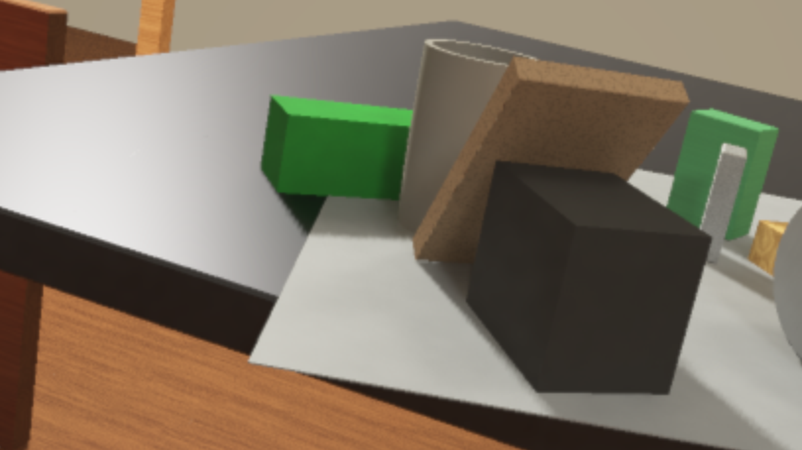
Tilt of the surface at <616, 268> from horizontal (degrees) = 90
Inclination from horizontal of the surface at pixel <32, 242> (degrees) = 90
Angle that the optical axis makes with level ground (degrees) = 18
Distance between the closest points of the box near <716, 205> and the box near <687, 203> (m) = 0.028
